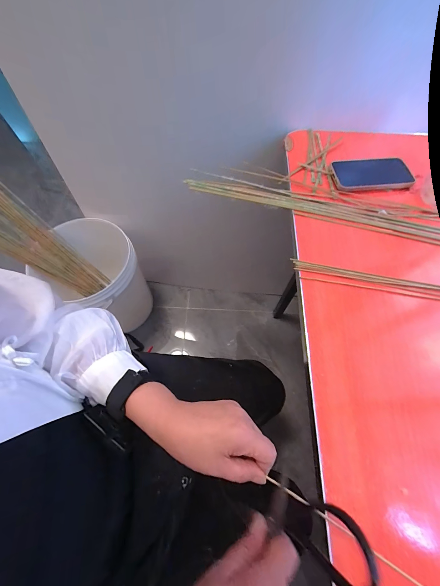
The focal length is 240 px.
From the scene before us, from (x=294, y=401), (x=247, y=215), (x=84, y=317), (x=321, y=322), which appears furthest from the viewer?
(x=321, y=322)

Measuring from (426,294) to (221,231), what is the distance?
68.5 cm

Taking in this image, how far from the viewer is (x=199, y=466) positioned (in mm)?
247

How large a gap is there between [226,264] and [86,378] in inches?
32.49

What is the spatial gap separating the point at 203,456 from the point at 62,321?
9.00 inches

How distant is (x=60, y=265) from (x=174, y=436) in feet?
2.691

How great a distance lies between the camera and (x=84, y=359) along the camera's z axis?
29.1 centimetres

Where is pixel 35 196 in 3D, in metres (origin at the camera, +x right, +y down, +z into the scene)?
(-1.068, -0.559, 1.414)

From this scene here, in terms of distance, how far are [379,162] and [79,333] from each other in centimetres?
58.3

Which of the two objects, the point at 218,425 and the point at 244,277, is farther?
the point at 244,277

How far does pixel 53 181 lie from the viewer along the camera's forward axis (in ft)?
4.416

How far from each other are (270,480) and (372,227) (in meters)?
0.405

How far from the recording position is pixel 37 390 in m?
0.228

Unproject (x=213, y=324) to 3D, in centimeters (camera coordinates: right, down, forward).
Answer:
(-2.8, 14.2, 109.2)

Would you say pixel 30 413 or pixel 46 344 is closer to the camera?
pixel 30 413

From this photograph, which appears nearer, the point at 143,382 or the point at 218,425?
the point at 218,425

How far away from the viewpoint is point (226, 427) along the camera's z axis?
0.818ft

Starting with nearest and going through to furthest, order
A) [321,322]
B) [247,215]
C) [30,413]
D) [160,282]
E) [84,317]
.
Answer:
[30,413]
[84,317]
[247,215]
[160,282]
[321,322]

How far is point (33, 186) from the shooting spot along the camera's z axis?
1.385m

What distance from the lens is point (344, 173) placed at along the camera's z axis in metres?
0.464

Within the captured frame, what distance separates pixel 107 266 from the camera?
0.905 m

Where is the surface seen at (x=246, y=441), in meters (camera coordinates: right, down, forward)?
(0.027, 0.149, 0.245)

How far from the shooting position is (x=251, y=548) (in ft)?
0.737
